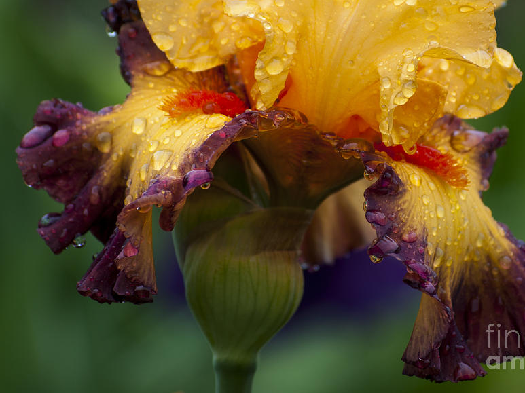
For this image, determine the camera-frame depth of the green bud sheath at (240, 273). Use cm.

26.2 cm.

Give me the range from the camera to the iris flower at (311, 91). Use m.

Maybe 0.255 m.

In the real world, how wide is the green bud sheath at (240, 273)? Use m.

That'd be about 0.027 m.

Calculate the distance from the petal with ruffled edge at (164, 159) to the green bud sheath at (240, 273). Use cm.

Around 3.6 cm, point to point.

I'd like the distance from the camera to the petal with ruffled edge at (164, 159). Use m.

Roughly 0.243 m from the viewpoint.

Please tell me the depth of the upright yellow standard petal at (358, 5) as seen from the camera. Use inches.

The upright yellow standard petal at (358, 5) sits about 9.8 in away.

